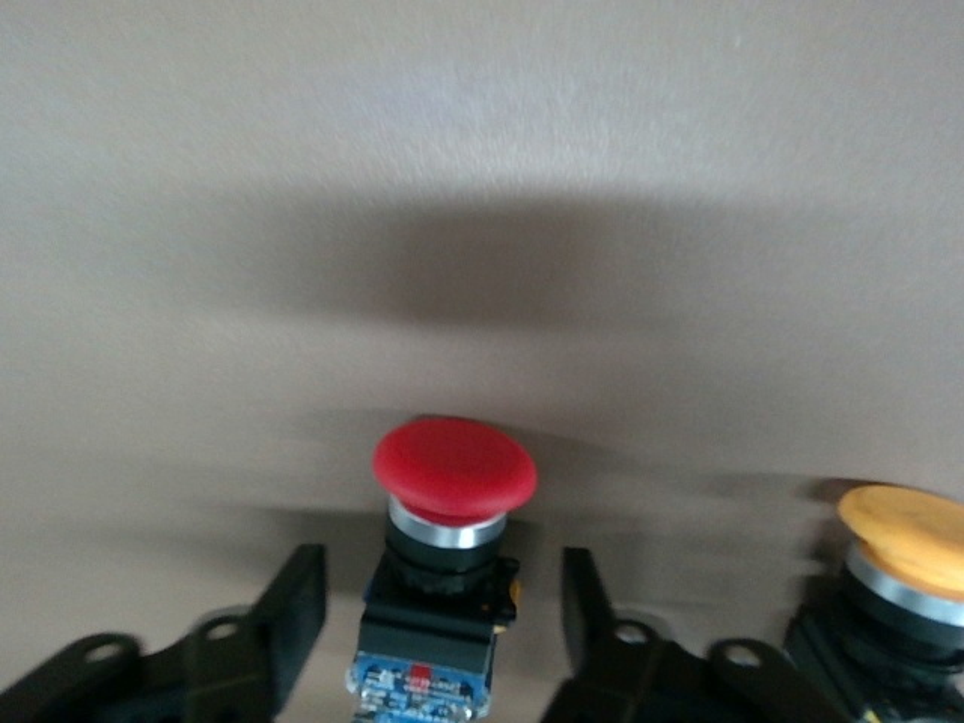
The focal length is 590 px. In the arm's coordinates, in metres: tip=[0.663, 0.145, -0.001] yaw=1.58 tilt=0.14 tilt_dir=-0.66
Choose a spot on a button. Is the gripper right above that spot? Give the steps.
Button: pixel (446, 521)
Going straight down, the gripper lands at: (447, 576)
Error right in the picture: about 0.004 m
Error up in the picture: about 0.031 m
Picture right, in the arm's axes = (cos(yaw), sin(yaw)) = (cos(1.58), sin(1.58)) = (-0.009, 1.000)
Picture up, in the arm's axes = (-sin(yaw), cos(yaw)) = (-1.000, -0.009)
Move = error right * picture right + error up * picture up = 0.004 * (-0.009, 1.000) + 0.031 * (-1.000, -0.009) = (-0.031, 0.004) m
New position = tip + move = (0.663, 0.145) + (-0.031, 0.004) = (0.632, 0.149) m
Distance to move = sqrt((-0.031)^2 + 0.004^2) = 0.031 m
Lined up (within 0.02 m)? 0.031 >= 0.02, so no
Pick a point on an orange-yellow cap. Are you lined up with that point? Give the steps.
Orange-yellow cap: pixel (904, 565)
Going straight down, the gripper lands at: (447, 576)
Error right in the picture: about 0.107 m
Error up in the picture: about 0.020 m
Picture right, in the arm's axes = (cos(yaw), sin(yaw)) = (cos(1.58), sin(1.58)) = (-0.009, 1.000)
Picture up, in the arm's axes = (-sin(yaw), cos(yaw)) = (-1.000, -0.009)
Move = error right * picture right + error up * picture up = 0.107 * (-0.009, 1.000) + 0.020 * (-1.000, -0.009) = (-0.021, 0.107) m
New position = tip + move = (0.663, 0.145) + (-0.021, 0.107) = (0.642, 0.252) m
Distance to move = sqrt((-0.021)^2 + 0.107^2) = 0.109 m
Lined up (within 0.02 m)? 0.109 >= 0.02, so no
